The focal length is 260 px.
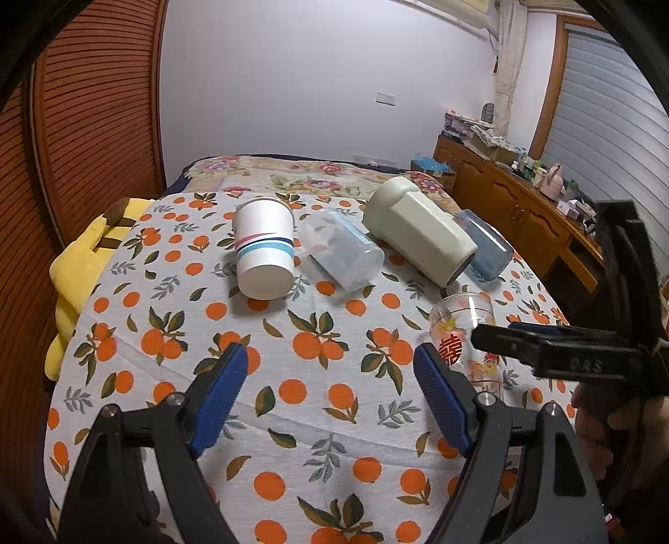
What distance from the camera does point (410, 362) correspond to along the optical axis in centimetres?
21.4

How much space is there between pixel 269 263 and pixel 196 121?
212.3 centimetres

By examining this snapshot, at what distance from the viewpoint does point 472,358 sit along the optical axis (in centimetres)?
16.3

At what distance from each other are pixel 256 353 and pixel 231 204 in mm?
251

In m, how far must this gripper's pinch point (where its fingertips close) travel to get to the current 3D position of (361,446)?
0.090

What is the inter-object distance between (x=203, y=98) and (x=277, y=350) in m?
2.151

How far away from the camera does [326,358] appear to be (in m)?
0.204

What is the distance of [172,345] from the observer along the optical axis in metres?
0.181

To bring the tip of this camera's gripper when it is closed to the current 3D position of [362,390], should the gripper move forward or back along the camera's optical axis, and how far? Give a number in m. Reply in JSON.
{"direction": "forward", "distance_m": 0.057}

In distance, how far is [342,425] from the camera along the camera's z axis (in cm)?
16.4

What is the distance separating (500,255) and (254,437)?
0.346 m

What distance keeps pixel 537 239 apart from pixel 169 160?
9.142ft

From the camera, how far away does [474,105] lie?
5.744ft

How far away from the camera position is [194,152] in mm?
1753

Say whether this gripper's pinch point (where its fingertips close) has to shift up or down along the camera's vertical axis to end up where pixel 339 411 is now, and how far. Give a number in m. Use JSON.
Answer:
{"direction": "down", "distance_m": 0.064}

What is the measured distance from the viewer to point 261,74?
4.702 feet

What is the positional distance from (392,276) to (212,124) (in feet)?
6.838

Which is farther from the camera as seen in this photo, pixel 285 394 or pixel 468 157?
pixel 468 157

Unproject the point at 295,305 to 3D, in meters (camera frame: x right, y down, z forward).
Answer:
(-0.034, 0.026, 0.240)

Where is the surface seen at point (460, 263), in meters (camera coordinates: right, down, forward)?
(0.138, -0.015, 0.252)

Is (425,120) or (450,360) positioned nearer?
(450,360)

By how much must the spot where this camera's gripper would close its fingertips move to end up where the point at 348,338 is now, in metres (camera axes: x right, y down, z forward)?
(0.014, 0.019, 0.092)

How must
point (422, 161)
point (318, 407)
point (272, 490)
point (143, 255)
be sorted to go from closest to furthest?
point (272, 490) → point (318, 407) → point (143, 255) → point (422, 161)

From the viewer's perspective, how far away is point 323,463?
14.0cm

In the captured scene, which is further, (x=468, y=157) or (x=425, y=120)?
(x=425, y=120)

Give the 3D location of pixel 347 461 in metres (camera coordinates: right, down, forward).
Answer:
(0.010, 0.126, 0.144)

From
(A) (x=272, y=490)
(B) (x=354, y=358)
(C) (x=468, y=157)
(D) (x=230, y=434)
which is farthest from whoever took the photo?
(C) (x=468, y=157)
